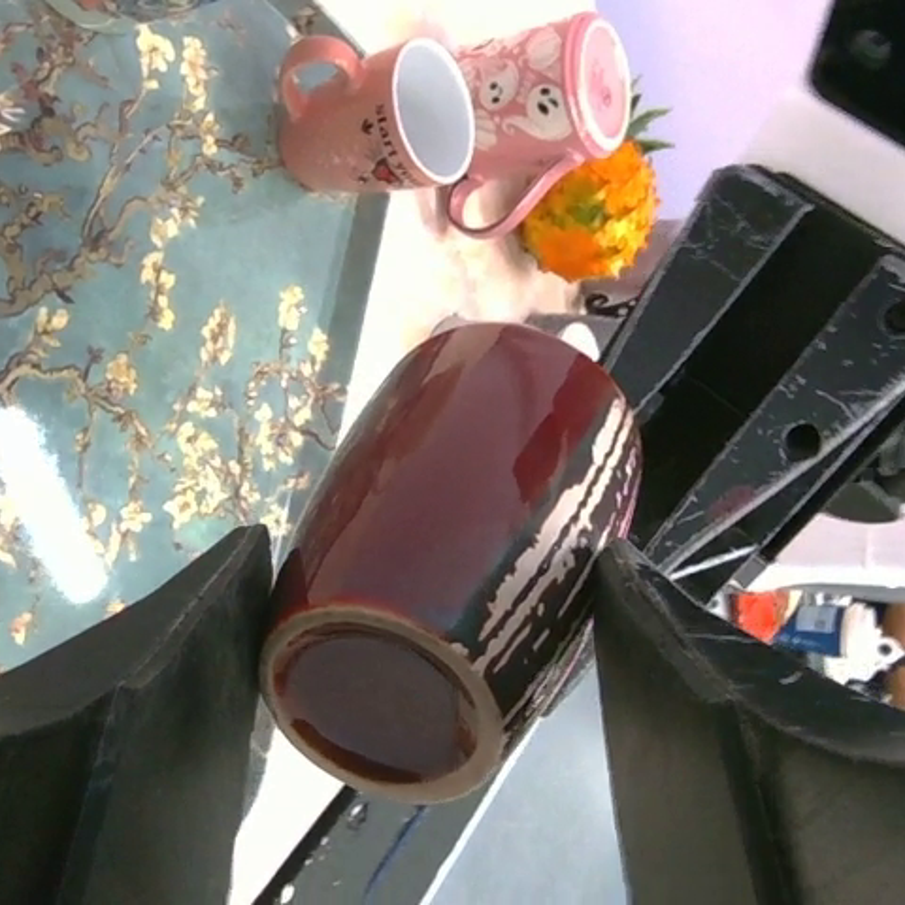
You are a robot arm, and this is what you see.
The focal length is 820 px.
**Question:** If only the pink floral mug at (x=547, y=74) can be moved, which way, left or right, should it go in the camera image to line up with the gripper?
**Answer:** left

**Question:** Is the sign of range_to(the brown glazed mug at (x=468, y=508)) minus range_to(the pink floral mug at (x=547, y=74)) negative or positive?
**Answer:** negative

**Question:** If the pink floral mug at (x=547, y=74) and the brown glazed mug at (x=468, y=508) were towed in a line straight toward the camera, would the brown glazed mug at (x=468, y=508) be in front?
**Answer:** yes

